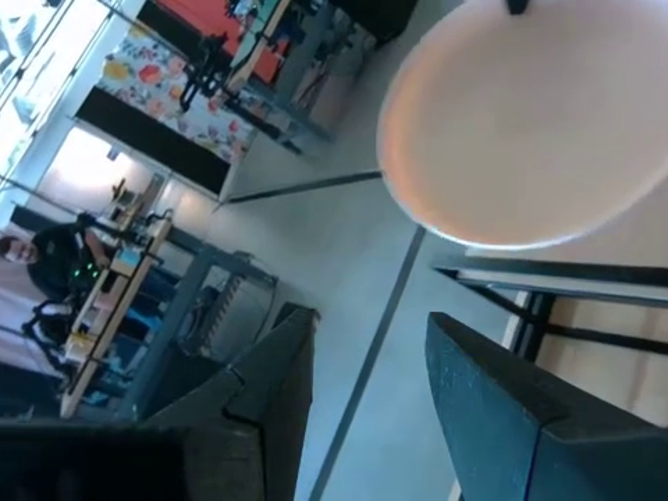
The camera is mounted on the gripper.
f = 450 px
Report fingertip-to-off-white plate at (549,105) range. 23.2 cm
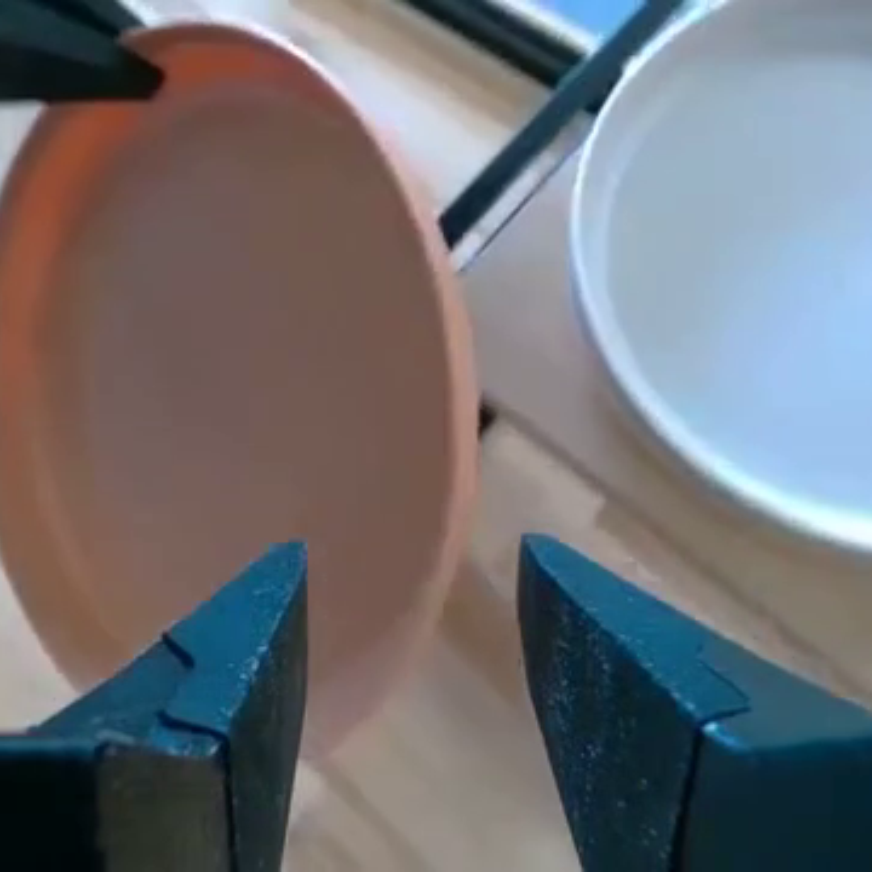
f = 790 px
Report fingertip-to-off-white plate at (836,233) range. 22.8 cm
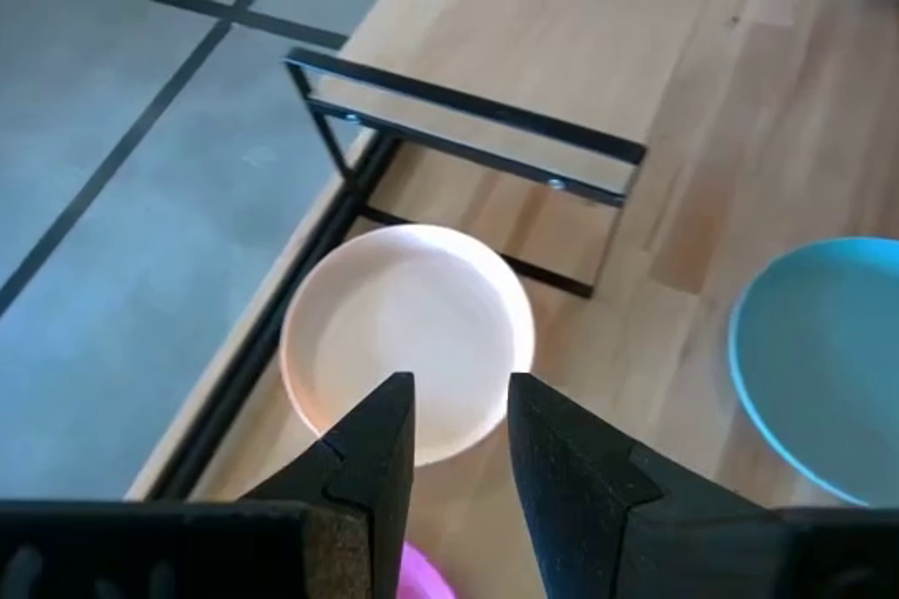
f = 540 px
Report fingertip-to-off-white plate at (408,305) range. 31.9 cm
